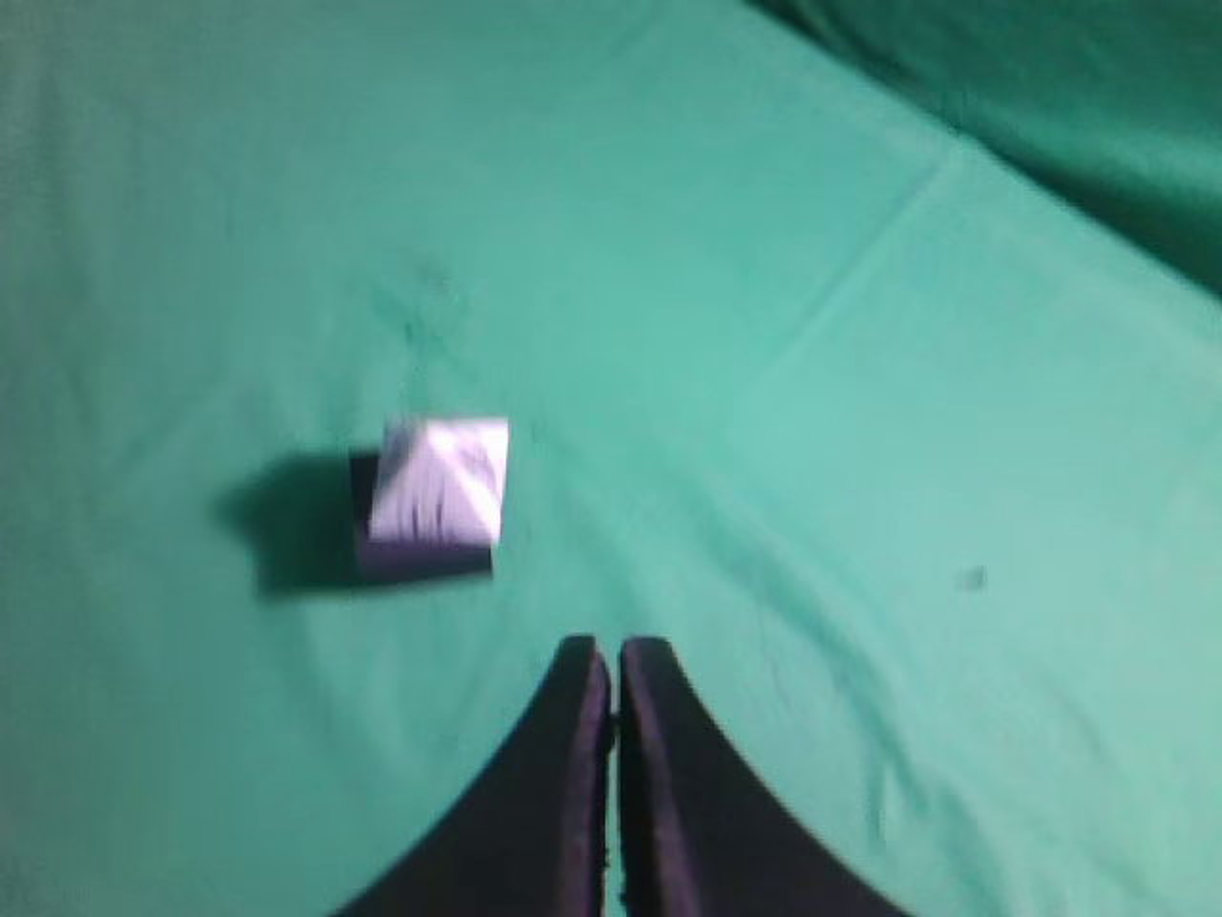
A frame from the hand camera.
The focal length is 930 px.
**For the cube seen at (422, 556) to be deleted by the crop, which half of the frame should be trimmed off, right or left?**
Left

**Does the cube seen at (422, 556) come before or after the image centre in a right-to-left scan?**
After

